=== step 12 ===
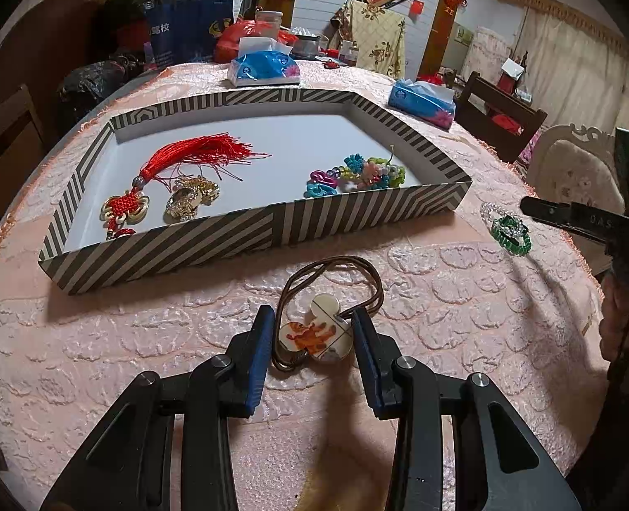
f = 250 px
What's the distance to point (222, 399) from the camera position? Looking through the camera, point (222, 399) is about 6.2 centimetres away.
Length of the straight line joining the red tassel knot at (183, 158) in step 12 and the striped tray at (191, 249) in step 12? The estimated distance from the striped tray at (191, 249) in step 12 to the red tassel knot at (183, 158) in step 12 is 13.3 centimetres.
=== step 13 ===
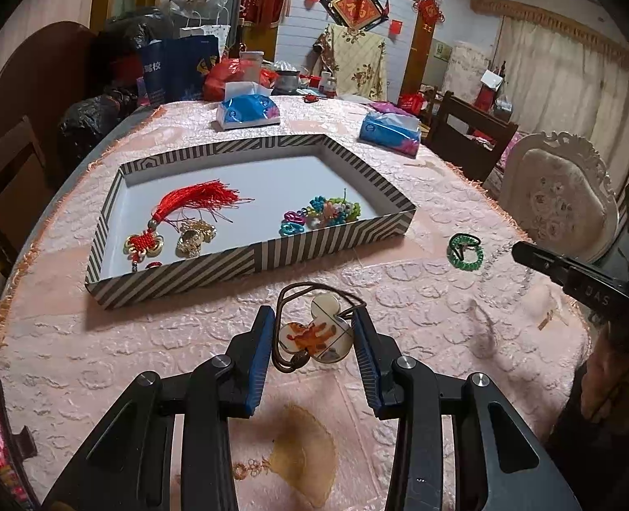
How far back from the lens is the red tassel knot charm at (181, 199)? In camera coordinates, the red tassel knot charm at (181, 199) has a depth of 26.5 centimetres.
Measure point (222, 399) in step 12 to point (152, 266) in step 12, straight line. Taking depth into account, point (222, 399) in step 12 and point (152, 266) in step 12 are 9.5 centimetres apart.
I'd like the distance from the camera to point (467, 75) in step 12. The z-distance from the camera to point (467, 75) in step 12 is 233.6 centimetres.
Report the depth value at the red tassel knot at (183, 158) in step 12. The distance between the lens and the red tassel knot at (183, 158) in step 12 is 20.6 centimetres.
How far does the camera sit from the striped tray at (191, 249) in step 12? The depth of the striped tray at (191, 249) in step 12 is 12.5 centimetres.
